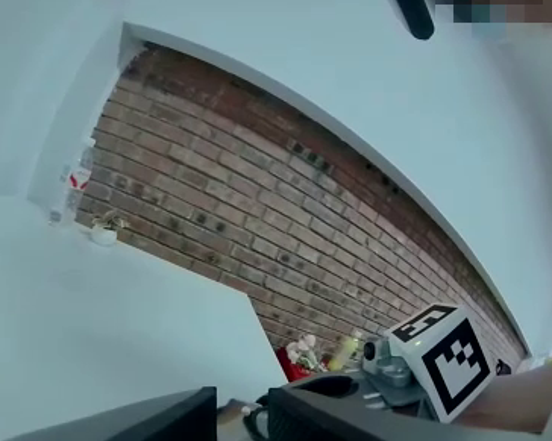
depth at point (129,311): 27.2 cm
point (87,215) / point (254,161) distance: 63.9 cm
distance between point (129,311) and point (153,87): 81.1 cm
range point (373,253) to point (320,106): 66.5 cm
